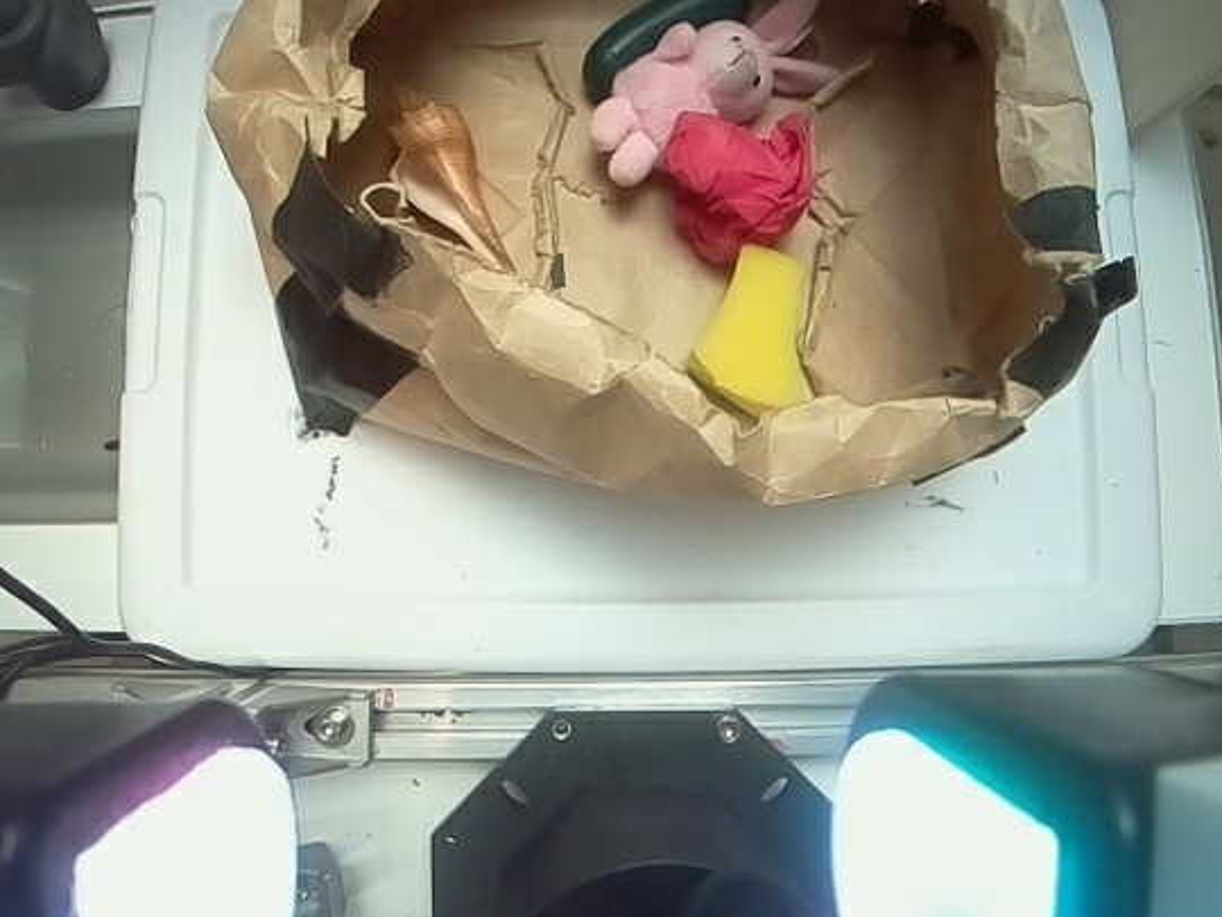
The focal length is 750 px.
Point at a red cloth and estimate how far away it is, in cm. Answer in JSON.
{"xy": [743, 182], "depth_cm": 25.1}
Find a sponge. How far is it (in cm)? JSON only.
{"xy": [747, 358], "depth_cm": 26.4}
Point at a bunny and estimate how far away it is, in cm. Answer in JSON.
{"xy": [718, 69], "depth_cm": 26.6}
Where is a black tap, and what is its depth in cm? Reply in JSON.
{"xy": [19, 39], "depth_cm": 26.2}
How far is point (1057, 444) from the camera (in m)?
0.285
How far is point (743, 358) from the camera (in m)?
0.264
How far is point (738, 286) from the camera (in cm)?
26.6
